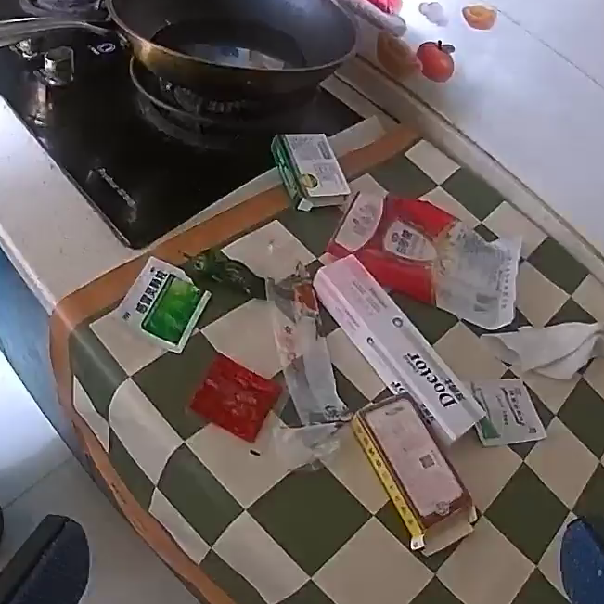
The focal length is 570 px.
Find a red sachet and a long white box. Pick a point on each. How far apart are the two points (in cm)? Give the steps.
Red sachet: at (237, 396), depth: about 48.8 cm
Long white box: at (399, 353), depth: about 52.6 cm
Offset across the image: about 15.1 cm
Depth offset = 52.6 - 48.8 = 3.8 cm
Straight-line distance = sqrt(offset across the image^2 + depth offset^2) = sqrt(15.1^2 + 3.8^2) = 15.6 cm
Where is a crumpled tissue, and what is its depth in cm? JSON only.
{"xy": [561, 345], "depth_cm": 62.0}
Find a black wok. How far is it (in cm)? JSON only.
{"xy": [237, 28], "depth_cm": 68.4}
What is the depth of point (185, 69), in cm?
51.6
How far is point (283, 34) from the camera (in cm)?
69.2
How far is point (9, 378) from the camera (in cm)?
119.3
